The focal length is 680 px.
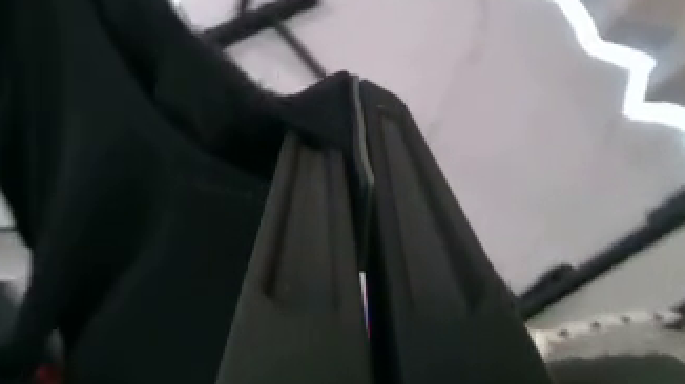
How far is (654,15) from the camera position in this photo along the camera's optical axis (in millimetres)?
1377

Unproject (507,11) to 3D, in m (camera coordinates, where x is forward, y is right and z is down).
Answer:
(1.482, 0.360, -0.396)

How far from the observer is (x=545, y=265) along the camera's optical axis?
4.106ft

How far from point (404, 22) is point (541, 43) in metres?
0.302

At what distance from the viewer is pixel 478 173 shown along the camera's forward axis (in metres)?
1.302

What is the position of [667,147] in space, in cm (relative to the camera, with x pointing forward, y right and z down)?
(141.7, 65.4, -9.2)

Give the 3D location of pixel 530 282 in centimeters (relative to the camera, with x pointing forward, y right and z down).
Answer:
(122.7, 32.4, 15.4)

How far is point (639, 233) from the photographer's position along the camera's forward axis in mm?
794

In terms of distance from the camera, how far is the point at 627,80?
1.465 m

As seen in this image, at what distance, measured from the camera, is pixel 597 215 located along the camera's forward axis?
52.09 inches

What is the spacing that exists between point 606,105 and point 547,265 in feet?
1.310

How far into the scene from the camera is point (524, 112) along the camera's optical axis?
1385 millimetres

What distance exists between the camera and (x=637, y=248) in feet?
2.627

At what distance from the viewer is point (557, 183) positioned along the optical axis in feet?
4.375
